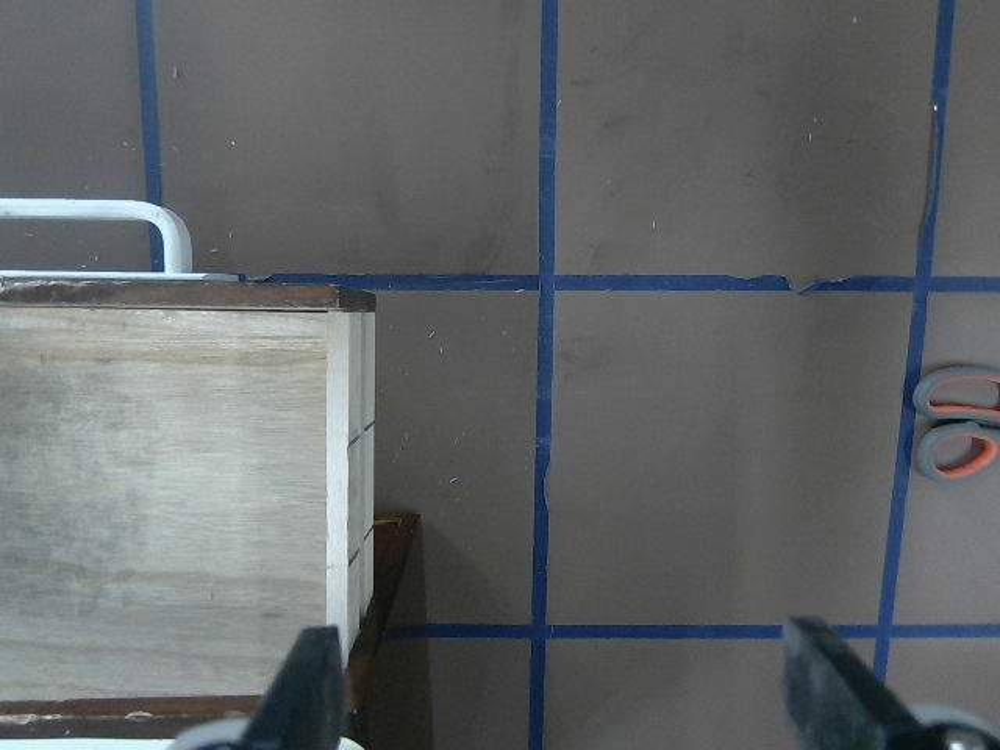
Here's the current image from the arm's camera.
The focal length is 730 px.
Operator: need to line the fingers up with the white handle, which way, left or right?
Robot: I'm going with left.
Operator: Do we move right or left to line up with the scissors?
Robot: I'd say right.
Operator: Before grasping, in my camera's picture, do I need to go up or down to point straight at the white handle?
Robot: Needs to go up.
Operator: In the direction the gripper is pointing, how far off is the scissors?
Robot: 12 in in the pointing direction.
